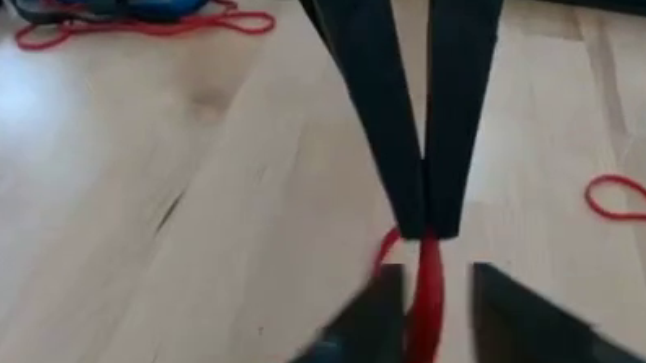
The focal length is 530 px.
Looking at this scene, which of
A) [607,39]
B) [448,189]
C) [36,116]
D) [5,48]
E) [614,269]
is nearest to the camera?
[448,189]

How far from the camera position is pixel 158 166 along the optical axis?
0.967ft

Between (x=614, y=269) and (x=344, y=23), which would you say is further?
(x=614, y=269)

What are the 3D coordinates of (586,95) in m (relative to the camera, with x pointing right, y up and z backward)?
(0.182, 0.060, -0.348)

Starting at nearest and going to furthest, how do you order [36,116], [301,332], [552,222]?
[301,332] < [552,222] < [36,116]

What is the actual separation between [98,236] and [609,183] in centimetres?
27.3

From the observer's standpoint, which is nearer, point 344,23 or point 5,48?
point 344,23

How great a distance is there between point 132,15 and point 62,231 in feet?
0.620

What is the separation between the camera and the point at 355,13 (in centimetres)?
9.1

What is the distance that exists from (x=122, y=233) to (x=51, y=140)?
0.085 meters

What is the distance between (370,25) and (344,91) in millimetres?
257

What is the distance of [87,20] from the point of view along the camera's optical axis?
0.393 metres

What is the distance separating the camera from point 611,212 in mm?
273

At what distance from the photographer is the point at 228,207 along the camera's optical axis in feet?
0.900

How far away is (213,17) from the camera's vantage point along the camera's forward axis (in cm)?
40.1

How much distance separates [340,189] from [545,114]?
0.498 ft

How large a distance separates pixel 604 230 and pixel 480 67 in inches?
8.62

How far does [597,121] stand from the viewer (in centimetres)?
32.8

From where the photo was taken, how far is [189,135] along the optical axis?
31.2 centimetres

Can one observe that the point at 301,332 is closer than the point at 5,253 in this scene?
Yes

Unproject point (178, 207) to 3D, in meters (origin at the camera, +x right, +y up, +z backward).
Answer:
(-0.072, -0.013, -0.274)

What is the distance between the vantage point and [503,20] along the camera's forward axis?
417 mm

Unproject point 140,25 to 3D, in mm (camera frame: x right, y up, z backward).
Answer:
(-127, 110, -391)
